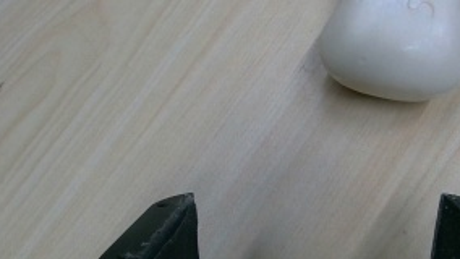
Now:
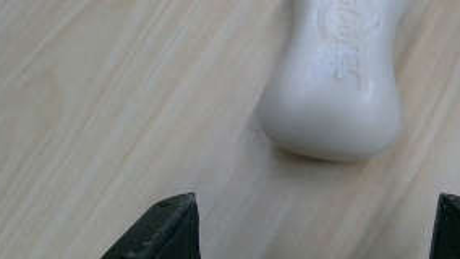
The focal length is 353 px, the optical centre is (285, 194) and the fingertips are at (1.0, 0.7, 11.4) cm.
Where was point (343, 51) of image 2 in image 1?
out of view
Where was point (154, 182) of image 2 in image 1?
[202, 116]
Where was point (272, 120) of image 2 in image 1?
[337, 50]
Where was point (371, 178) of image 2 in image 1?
[429, 124]
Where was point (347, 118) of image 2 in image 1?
[417, 50]
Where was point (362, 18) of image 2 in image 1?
out of view
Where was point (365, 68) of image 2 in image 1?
out of view
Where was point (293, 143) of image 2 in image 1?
[356, 75]
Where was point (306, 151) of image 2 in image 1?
[367, 87]
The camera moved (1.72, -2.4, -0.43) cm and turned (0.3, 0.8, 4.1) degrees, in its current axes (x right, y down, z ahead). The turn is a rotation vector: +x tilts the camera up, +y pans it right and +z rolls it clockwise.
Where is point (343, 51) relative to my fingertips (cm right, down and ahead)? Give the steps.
Same point in image 1: out of view, so can't triangulate
Estimated depth ≈ 12.1 cm
Right of the camera = (x - centre x) × depth / focal length = (343 - 285) × 12.1 / 353 = 2.0 cm
Down from the camera = (y - centre y) × depth / focal length = (51 - 194) × 12.1 / 353 = -4.9 cm
Offset = (right, down, depth) - fingertips = (2.0, -4.9, 12.1) - (1.0, 0.7, 11.4) = (1.0, -5.6, 0.7) cm
Between the fingers? no
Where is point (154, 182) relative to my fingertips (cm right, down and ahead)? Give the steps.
Same point in image 1: (202, 116)
Lens distortion: small
With the camera's turn undone = (202, 116) rotated by (-0.3, -0.8, -4.1) degrees = (192, 124)
Parallax in y = 124 - 182 = -58 px
Pixels from centre = 124 - 194 = -70 px
Depth = (focal length × move down - pixels from centre × move ahead) / parallax = (353 × (-2.4) - (-70) × (-0.43)) / (-58) = (-847.2 - 30.1) / (-58) = -877.3 / (-58) = 15.1 cm
Right of the camera = (x - centre x) × depth / focal length = (154 - 285) × 15.1 / 353 = -5.6 cm
Down from the camera = (y - centre y) × depth / focal length = (182 - 194) × 15.1 / 353 = -0.5 cm
Offset = (right, down, depth) - fingertips = (-5.6, -0.5, 15.1) - (1.0, 0.7, 11.4) = (-6.6, -1.2, 3.7) cm
Between the fingers? no
